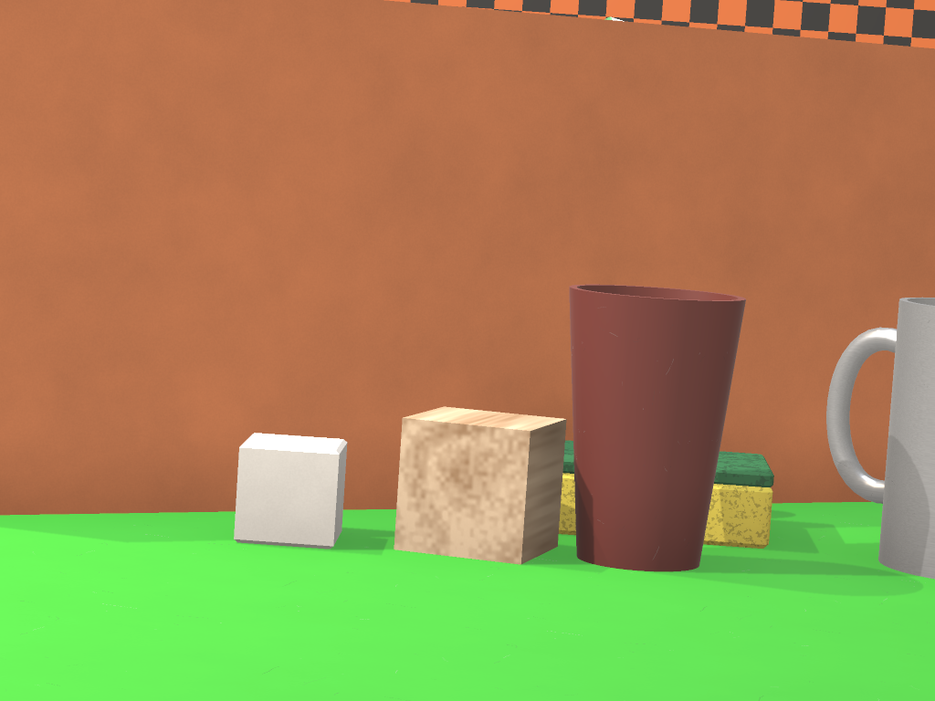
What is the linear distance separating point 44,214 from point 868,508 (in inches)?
16.94

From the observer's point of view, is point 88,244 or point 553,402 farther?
point 553,402

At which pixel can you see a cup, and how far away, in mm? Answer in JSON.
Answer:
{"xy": [648, 419], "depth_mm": 1051}

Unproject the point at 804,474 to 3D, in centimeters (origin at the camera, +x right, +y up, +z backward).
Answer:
(16.1, -5.9, -128.8)

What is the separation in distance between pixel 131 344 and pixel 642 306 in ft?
0.716

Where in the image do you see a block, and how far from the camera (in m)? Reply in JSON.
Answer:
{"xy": [479, 485], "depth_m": 1.061}

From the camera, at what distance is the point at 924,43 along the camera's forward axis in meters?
3.659

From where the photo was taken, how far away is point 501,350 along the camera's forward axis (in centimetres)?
120.0

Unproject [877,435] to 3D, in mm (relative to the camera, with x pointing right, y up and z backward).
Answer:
(199, -41, -1307)

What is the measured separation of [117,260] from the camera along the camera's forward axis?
1107 millimetres

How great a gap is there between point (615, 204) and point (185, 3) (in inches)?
8.94

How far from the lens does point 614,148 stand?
1.217 m

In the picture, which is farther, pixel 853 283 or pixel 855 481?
pixel 853 283

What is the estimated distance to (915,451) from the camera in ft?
3.597

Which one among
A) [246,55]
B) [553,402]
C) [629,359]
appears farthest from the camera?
[553,402]

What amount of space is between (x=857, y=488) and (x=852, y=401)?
148mm

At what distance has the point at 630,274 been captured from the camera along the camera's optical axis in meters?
1.228

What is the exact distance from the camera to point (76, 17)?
1.087 meters

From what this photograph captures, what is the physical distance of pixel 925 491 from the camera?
1.092 meters
